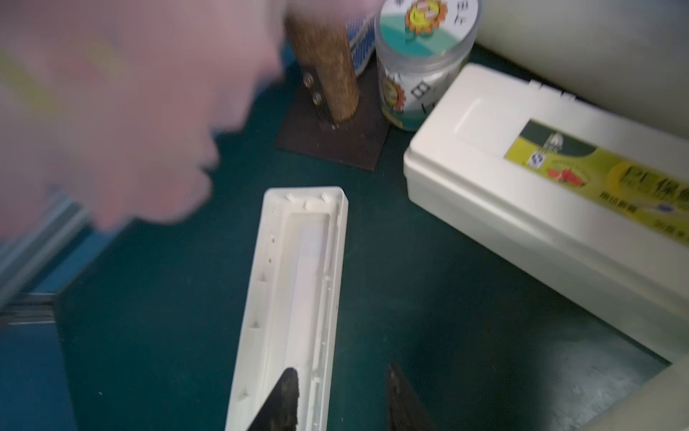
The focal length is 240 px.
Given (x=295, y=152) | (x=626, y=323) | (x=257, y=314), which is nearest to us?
(x=626, y=323)

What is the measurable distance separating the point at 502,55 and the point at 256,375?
15.33 inches

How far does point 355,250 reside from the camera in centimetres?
25.7

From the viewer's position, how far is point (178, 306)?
307 mm

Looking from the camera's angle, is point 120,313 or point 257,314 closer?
point 257,314

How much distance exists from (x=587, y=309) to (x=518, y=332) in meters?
0.052

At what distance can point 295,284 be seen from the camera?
0.869ft

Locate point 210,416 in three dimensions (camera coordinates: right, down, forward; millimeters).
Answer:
(-143, 190, 263)

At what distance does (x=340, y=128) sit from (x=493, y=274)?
219mm

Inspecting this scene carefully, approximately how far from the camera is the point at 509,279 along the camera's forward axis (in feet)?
0.695

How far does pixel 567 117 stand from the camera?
149 mm

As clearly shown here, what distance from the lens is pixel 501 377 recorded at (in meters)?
0.199

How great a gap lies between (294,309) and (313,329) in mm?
29

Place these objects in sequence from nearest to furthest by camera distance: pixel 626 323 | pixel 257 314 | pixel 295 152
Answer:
pixel 626 323 < pixel 257 314 < pixel 295 152

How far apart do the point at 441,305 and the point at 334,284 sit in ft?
0.335

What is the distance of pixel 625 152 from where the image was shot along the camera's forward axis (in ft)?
0.447

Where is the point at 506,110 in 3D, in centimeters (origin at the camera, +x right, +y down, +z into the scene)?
(10.9, -7.4, 15.8)

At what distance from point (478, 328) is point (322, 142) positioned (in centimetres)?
24.5

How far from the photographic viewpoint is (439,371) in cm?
21.2

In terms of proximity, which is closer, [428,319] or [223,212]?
[428,319]

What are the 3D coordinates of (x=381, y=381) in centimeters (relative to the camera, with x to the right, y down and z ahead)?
(3.8, 13.0, 22.3)

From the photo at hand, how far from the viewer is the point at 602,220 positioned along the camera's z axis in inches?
5.12

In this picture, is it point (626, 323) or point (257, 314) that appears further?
point (257, 314)
